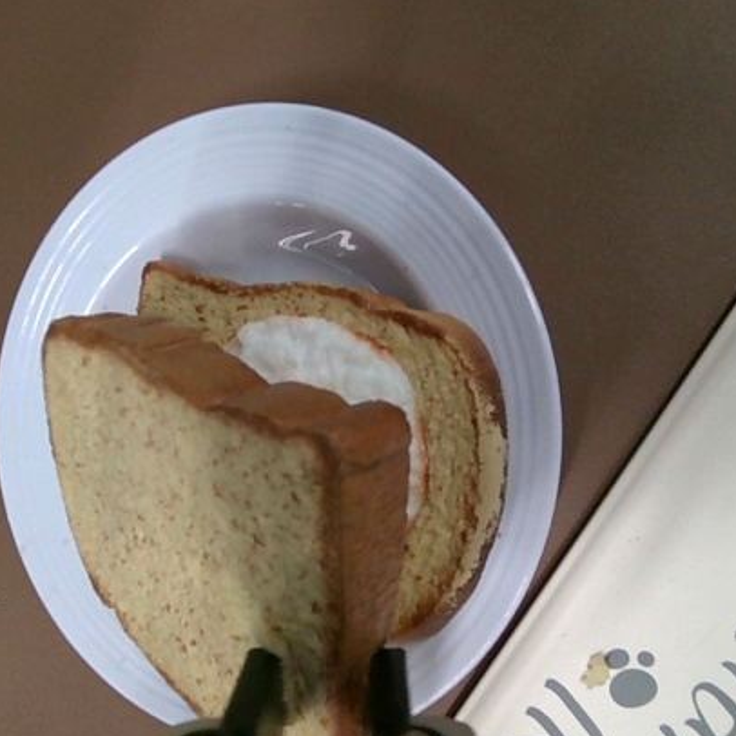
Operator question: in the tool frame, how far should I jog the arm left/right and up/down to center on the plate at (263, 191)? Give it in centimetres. The sideways and vertical offset from the gripper's axis to the plate at (263, 191) is 2.6 centimetres to the left and 13.1 centimetres up.
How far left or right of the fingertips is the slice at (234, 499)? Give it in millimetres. The sideways correction needed to align the end effector with the slice at (234, 499) is 18 millimetres to the left.
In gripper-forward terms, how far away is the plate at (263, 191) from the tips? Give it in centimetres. The remaining forward travel before the fingers are even with the plate at (263, 191) is 9.0 centimetres.
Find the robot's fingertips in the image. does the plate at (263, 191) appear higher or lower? In the image, the plate at (263, 191) appears higher than the robot's fingertips.
